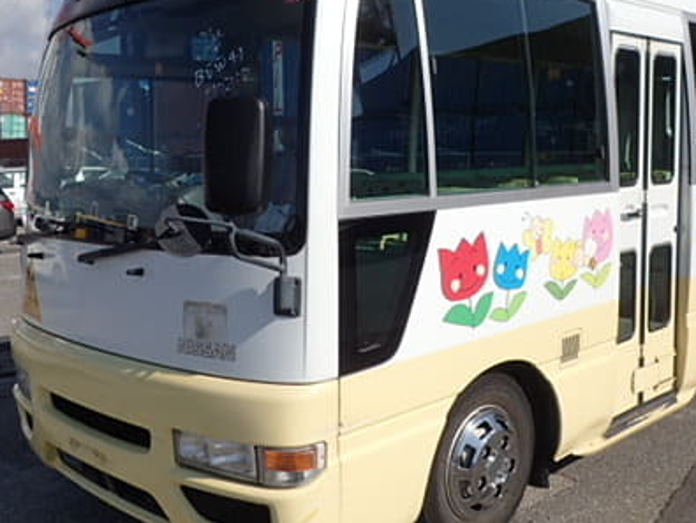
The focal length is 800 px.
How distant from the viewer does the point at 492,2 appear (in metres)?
3.53

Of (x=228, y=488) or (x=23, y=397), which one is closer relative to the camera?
(x=228, y=488)

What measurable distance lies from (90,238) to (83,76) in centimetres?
78

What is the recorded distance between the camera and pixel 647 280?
458cm

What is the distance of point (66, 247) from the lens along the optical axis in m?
3.60

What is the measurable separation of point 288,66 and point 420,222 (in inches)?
31.4

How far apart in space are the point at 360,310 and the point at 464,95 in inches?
42.0

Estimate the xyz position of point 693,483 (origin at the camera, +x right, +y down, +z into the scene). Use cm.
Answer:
(194, 125, 447)

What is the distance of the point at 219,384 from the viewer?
2.95 m

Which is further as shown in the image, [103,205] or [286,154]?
[103,205]

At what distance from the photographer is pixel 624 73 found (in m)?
4.35

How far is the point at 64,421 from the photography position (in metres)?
3.65

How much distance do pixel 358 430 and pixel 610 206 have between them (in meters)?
2.00

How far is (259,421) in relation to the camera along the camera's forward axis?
2.85 metres

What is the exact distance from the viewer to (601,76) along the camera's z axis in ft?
13.5

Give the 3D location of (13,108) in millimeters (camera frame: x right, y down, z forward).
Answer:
(-21872, -10053, 53253)

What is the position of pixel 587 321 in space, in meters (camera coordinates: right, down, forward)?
(1.23, 0.31, 4.07)

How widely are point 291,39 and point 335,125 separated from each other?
355 millimetres

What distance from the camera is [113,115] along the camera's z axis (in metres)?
3.51

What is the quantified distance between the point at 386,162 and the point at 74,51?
1.66 metres

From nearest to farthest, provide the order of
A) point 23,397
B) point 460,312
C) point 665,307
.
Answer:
point 460,312, point 23,397, point 665,307

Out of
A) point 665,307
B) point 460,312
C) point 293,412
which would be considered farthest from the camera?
point 665,307
